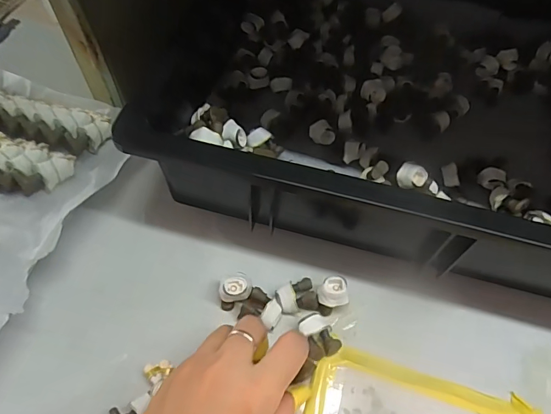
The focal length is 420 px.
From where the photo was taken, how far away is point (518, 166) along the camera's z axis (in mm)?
355

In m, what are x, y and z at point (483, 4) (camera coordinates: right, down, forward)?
(0.208, -0.201, 0.413)

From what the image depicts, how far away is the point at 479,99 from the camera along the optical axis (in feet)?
1.31

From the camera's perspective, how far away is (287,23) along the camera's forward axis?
0.41 metres

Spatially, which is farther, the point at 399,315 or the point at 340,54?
the point at 340,54

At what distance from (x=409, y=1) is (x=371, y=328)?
32.4 centimetres

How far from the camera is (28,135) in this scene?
0.34 m

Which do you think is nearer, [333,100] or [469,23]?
[333,100]

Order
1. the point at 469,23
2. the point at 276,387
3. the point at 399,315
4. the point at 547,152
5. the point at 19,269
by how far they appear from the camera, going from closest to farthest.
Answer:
the point at 276,387, the point at 19,269, the point at 399,315, the point at 547,152, the point at 469,23

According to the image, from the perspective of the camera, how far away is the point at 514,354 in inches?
12.17

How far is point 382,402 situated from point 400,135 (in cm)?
22.2

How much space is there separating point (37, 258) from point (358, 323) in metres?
0.23

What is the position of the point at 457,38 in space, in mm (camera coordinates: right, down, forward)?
(189, -174, 429)

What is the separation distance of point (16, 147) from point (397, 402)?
334 millimetres

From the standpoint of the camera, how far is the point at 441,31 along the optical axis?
41.8 cm

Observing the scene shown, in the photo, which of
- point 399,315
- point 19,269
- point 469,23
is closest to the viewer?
point 19,269

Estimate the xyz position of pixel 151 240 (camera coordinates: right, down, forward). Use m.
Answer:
(-0.101, 0.027, 0.345)

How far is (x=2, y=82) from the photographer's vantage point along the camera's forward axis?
39.3 centimetres

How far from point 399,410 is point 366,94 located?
0.854 ft

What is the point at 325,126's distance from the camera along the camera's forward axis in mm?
356

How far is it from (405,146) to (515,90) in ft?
0.48

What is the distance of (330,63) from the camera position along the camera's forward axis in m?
0.41

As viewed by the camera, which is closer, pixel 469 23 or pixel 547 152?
pixel 547 152
